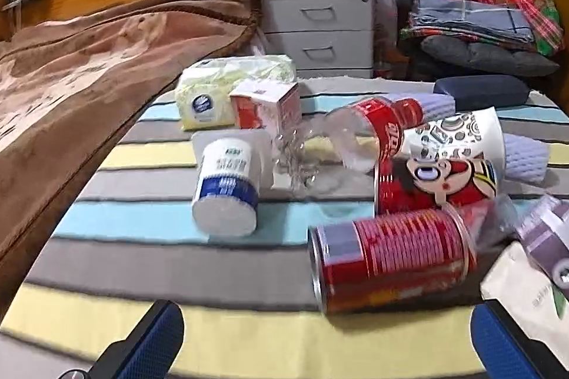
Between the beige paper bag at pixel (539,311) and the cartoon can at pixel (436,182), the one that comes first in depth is the beige paper bag.
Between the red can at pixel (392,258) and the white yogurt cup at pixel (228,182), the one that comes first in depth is the red can.
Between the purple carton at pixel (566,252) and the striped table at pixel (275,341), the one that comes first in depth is the purple carton.
